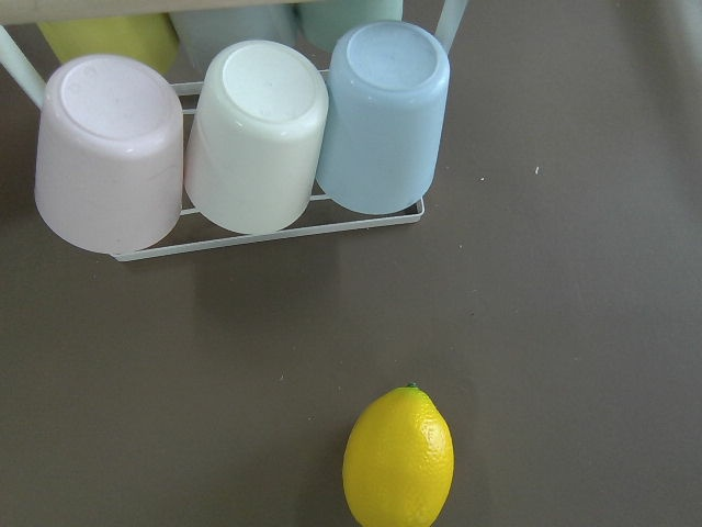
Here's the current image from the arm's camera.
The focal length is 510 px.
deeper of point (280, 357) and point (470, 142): point (470, 142)
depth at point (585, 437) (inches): 14.4
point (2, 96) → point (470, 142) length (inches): 14.4
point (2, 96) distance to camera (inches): 15.3
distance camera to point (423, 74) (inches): 9.4
